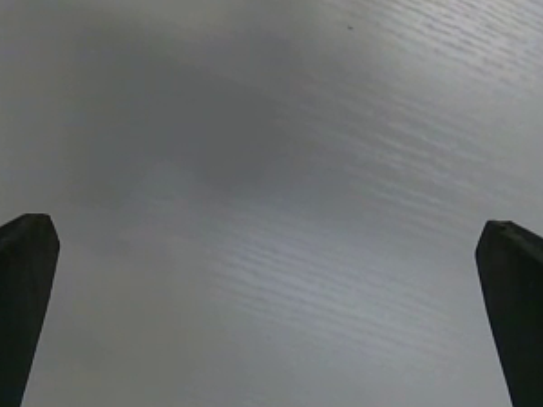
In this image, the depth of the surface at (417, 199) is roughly 26.5 cm.
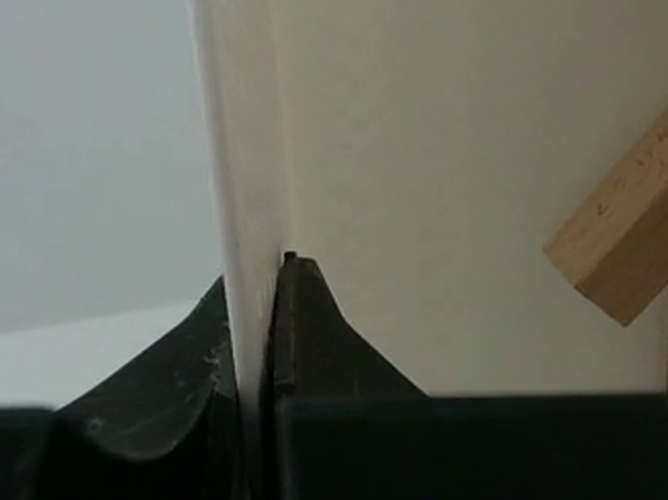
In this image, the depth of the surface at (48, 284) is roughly 81.6 cm.
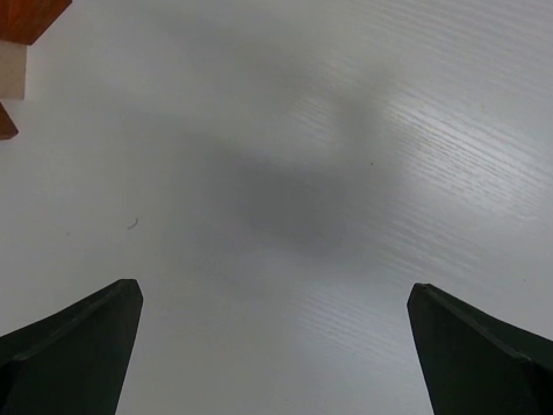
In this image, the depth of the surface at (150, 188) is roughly 29.9 cm.
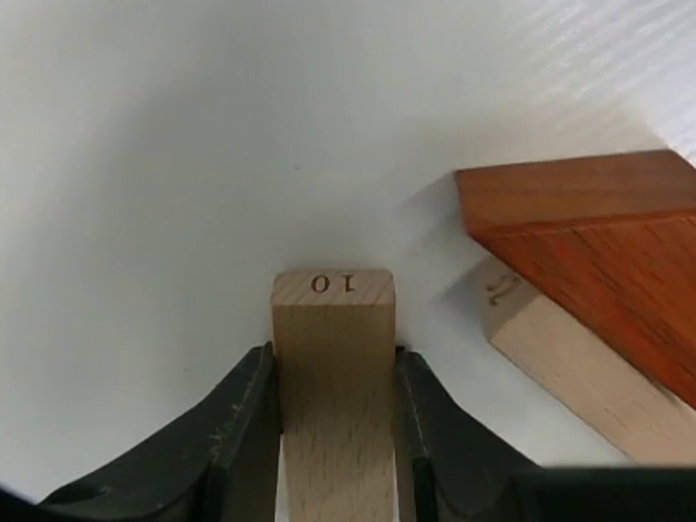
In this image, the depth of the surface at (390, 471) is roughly 14.1 cm.
